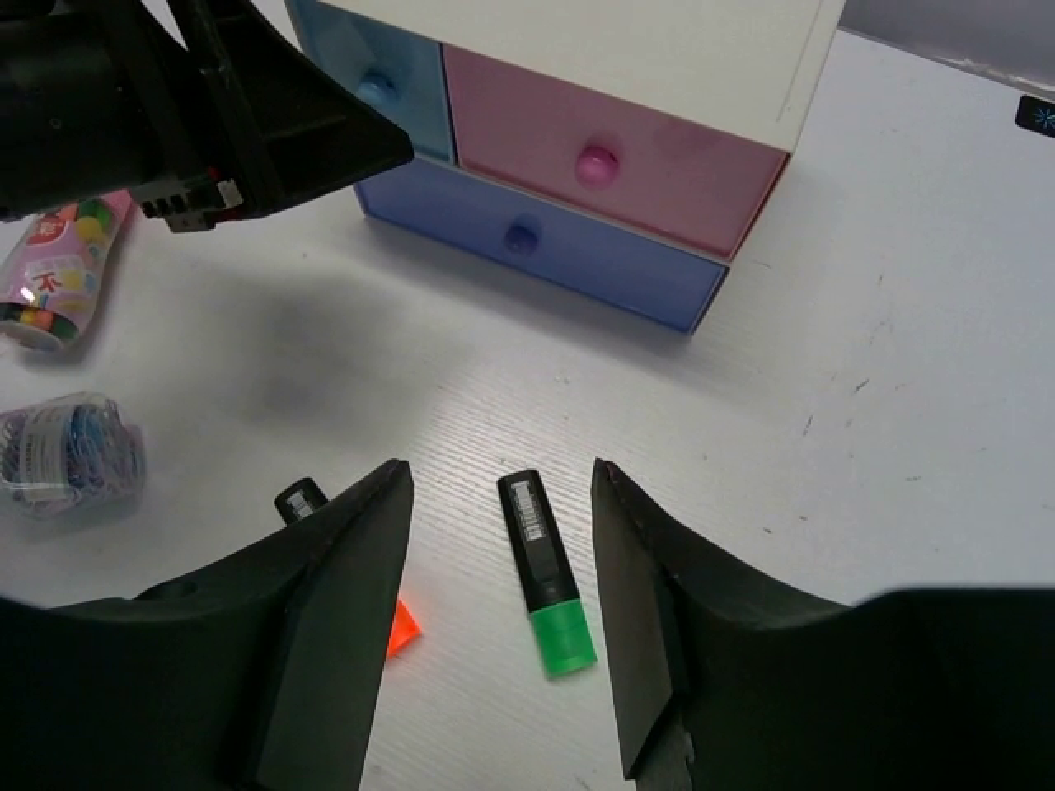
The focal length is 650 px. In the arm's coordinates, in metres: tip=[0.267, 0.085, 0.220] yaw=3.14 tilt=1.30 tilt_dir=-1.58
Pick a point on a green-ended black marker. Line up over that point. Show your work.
Green-ended black marker: pixel (551, 592)
Going straight down, the gripper lands at: (513, 594)
Offset right in the picture ≈ 0.019 m
Offset up in the picture ≈ 0.000 m
Picture right, in the arm's axes = (cos(yaw), sin(yaw)) = (cos(3.14), sin(3.14)) = (-1.000, 0.002)
Picture up, in the arm's axes = (-sin(yaw), cos(yaw)) = (-0.002, -1.000)
Move = offset right × picture right + offset up × picture up = 0.019 × (-1.000, 0.002) + 0.000 × (-0.002, -1.000) = (-0.019, 0.000) m
New position = tip + move = (0.267, 0.085) + (-0.019, 0.000) = (0.248, 0.085) m
Distance to move = √((-0.019)² + 0.000²) = 0.019 m
Lined up before moving (within 0.02 m)? 0.019 < 0.02, so yes
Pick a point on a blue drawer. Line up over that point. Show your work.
Blue drawer: pixel (500, 223)
Going straight down, the gripper lands at: (513, 594)
Offset right in the picture ≈ -0.010 m
Offset up in the picture ≈ 0.201 m
Picture right, in the arm's axes = (cos(yaw), sin(yaw)) = (cos(3.14), sin(3.14)) = (-1.000, 0.002)
Picture up, in the arm's axes = (-sin(yaw), cos(yaw)) = (-0.002, -1.000)
Move = offset right × picture right + offset up × picture up = -0.010 × (-1.000, 0.002) + 0.201 × (-0.002, -1.000) = (0.010, -0.201) m
New position = tip + move = (0.267, 0.085) + (0.010, -0.201) = (0.277, -0.116) m
Distance to move = √(0.010² + (-0.201)²) = 0.201 m
Lined up before moving (within 0.02 m)? 0.201 ≥ 0.02, so no
